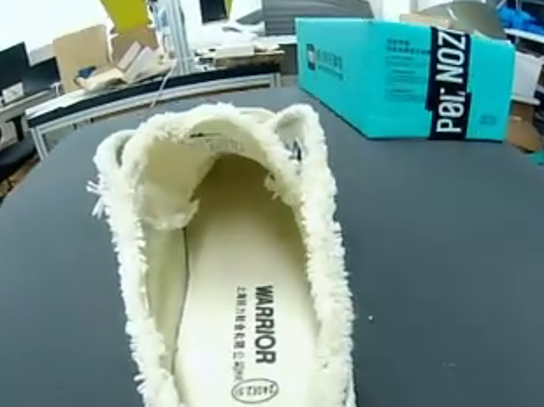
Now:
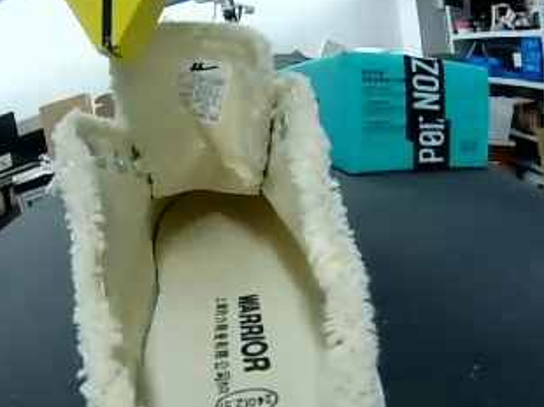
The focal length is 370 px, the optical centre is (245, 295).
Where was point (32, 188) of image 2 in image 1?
[46, 121]
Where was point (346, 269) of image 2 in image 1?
[338, 306]
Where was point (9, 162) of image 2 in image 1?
[21, 91]
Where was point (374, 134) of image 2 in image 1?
[395, 102]
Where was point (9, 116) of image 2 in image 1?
[20, 47]
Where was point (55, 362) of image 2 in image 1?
[98, 332]
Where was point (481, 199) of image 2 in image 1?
[491, 180]
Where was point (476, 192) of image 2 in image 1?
[488, 171]
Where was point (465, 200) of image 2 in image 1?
[475, 181]
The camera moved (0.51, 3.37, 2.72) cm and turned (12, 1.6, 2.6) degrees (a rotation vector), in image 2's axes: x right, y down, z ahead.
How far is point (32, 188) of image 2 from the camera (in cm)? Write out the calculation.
Same point in image 1: (46, 121)
Lens distortion: too large to triangulate
Depth ≈ 121.1 cm
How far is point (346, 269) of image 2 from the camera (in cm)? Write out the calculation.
Same point in image 1: (338, 306)
Lens distortion: small
With the camera's turn undone = (338, 306) rotated by (-12, -1.6, -2.6) degrees = (332, 381)
Parallax in y = 381 - 269 = 112 px
Pixels from centre = 381 - 295 = 86 px
Depth = (focal length · move down - pixels from centre · move ahead) / parallax = (370 · 3.37 - 86 · 2.72) / 112 = (1246.9 - 233.92) / 112 = 1012.98 / 112 = 9.0 cm
